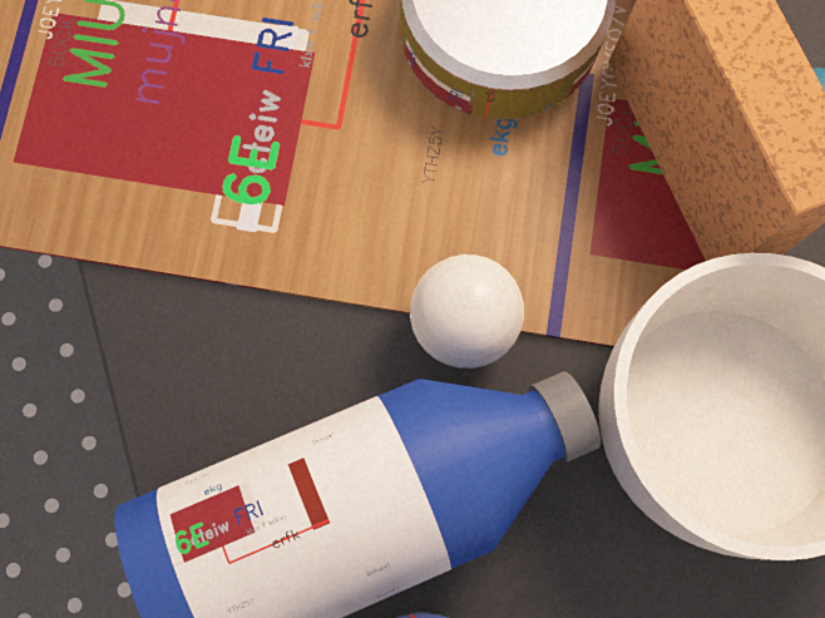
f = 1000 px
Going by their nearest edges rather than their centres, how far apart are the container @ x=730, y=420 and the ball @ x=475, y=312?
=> about 1.3 inches
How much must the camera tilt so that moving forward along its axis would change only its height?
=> about 15 degrees
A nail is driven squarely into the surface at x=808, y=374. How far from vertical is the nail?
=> about 0 degrees
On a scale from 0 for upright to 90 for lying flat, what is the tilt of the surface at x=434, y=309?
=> about 50 degrees
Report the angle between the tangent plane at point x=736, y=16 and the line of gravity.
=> about 90 degrees
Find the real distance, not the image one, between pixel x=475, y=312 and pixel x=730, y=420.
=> about 4.4 inches
